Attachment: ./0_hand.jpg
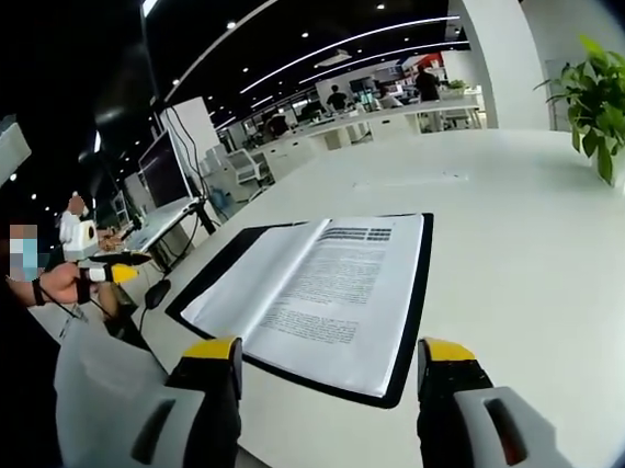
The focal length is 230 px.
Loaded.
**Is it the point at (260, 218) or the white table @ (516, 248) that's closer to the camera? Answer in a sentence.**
When the point at (260, 218) and the white table @ (516, 248) are compared by distance to the camera, the closer is the white table @ (516, 248).

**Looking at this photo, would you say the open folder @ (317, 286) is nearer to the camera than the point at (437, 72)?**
Yes

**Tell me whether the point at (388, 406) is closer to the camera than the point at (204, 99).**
Yes

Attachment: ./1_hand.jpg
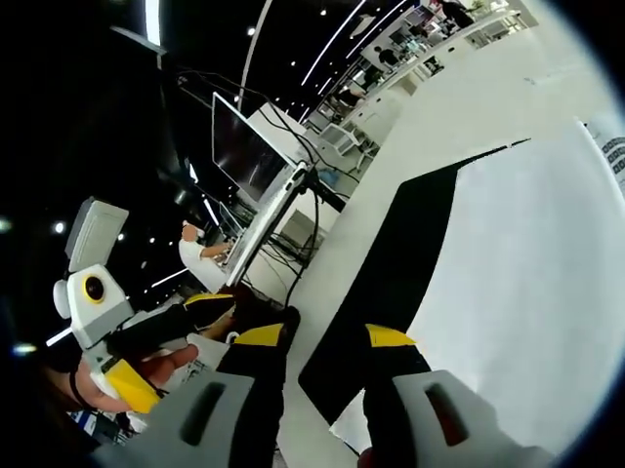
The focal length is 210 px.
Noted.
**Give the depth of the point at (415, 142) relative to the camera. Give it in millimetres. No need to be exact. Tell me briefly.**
The depth of the point at (415, 142) is 351 millimetres.

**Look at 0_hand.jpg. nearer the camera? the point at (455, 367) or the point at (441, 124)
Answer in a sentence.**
Between the point at (455, 367) and the point at (441, 124), the one closer to the camera is the point at (455, 367).

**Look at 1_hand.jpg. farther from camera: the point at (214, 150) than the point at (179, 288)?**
No

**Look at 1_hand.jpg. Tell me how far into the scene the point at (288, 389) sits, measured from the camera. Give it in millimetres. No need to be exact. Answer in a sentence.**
The range from the camera to the point at (288, 389) is 202 millimetres.

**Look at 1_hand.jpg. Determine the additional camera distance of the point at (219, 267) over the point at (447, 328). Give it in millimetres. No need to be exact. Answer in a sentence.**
Compared with the point at (447, 328), the point at (219, 267) is farther from the lens by 1793 millimetres.

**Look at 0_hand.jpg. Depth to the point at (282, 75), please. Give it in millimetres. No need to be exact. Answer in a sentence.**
In camera coordinates, the point at (282, 75) has a depth of 4719 millimetres.

